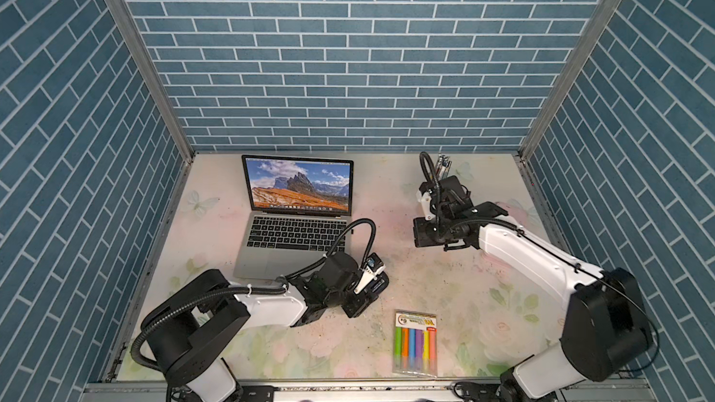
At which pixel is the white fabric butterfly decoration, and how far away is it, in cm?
(192, 196), 111.5 cm
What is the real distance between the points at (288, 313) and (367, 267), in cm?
22.6
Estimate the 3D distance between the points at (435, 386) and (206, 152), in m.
1.008
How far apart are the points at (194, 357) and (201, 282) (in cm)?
9.7
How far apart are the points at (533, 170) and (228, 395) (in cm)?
115.5
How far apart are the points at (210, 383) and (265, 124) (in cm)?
80.4
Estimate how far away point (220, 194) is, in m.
1.115
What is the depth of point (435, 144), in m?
1.246
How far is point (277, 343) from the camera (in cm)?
83.9
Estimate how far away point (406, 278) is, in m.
0.942
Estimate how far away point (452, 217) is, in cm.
68.5
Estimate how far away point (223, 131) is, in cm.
120.2
